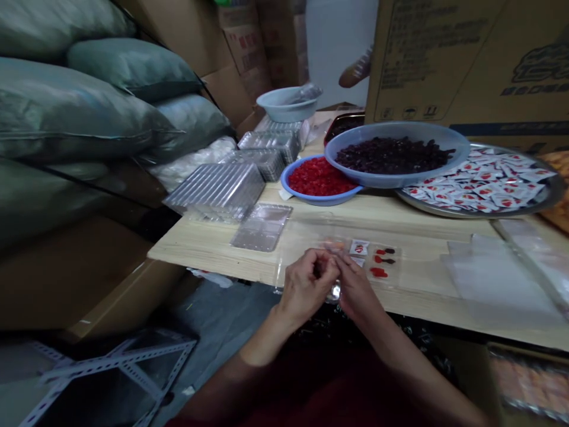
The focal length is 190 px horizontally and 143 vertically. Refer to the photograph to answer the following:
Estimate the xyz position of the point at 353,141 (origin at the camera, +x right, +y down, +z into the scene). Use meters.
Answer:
(0.198, -0.275, 0.516)

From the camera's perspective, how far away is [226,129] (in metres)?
1.030

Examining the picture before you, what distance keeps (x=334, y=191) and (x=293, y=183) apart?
0.130m

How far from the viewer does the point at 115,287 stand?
0.793m

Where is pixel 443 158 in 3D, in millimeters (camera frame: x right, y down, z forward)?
(350, -161, 376)

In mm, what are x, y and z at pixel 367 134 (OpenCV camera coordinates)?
(241, -302, 513)

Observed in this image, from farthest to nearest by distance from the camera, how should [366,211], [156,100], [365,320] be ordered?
[156,100], [366,211], [365,320]

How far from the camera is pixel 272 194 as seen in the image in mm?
648

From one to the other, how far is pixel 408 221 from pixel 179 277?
1.158 metres

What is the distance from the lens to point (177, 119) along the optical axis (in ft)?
2.491

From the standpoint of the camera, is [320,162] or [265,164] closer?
[320,162]

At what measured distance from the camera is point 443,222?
0.450 meters

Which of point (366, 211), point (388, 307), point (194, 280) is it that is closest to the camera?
point (388, 307)

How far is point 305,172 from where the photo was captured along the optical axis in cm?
55.9

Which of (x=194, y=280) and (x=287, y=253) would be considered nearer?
(x=287, y=253)

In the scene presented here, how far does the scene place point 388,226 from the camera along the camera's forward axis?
1.554 feet

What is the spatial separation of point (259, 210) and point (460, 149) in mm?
537

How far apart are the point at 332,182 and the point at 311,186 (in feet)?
0.206

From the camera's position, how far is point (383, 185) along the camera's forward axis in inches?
16.89

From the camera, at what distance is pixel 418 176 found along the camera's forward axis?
15.66 inches

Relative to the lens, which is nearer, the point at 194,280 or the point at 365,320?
the point at 365,320

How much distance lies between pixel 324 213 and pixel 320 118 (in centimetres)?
80.5

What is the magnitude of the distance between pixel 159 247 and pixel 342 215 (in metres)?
0.543
